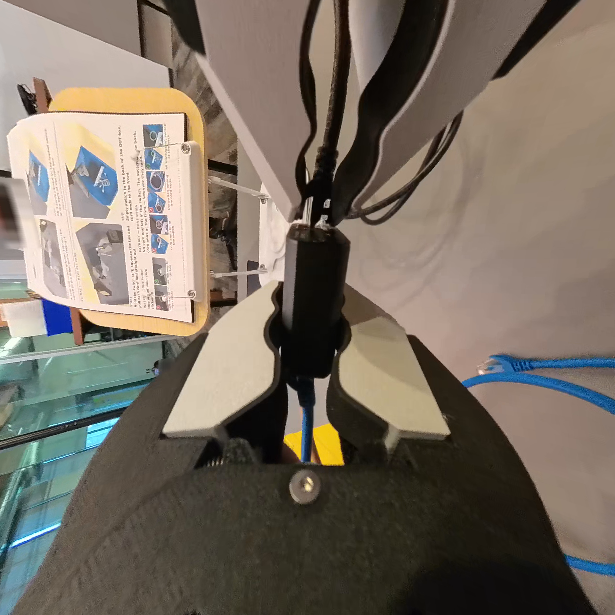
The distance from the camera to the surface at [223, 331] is 9.3 cm.
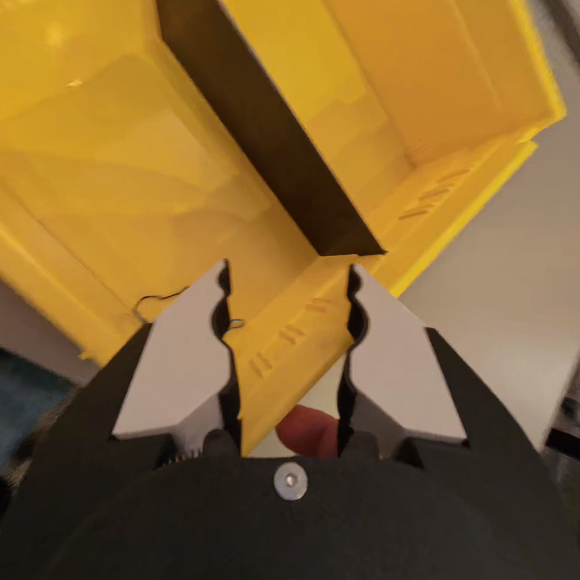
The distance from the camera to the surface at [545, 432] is 33.7 cm.
